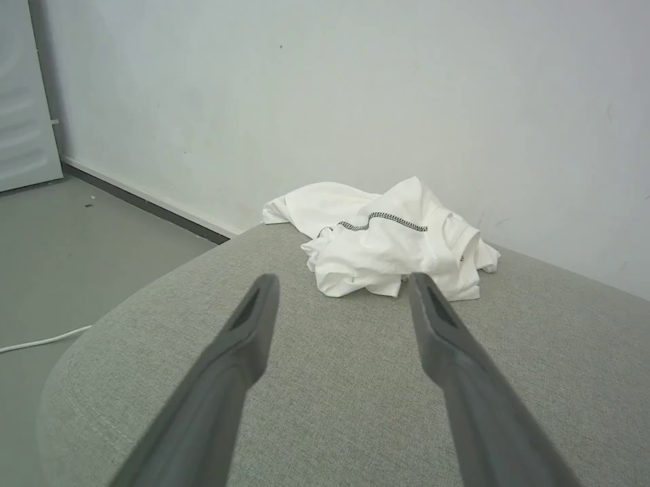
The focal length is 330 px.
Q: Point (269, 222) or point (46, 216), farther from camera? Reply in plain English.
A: That's point (46, 216).
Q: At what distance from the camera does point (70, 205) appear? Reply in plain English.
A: It's roughly 119.0 cm from the lens.
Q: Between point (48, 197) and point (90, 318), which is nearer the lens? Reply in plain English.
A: Point (90, 318) is the nearer one.
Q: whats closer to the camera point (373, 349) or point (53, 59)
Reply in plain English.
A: Point (373, 349) is closer.
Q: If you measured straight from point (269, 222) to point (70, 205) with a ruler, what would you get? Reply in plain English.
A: Roughly 104.6 cm in a straight line.
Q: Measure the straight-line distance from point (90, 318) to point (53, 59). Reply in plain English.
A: It's about 99.0 cm.
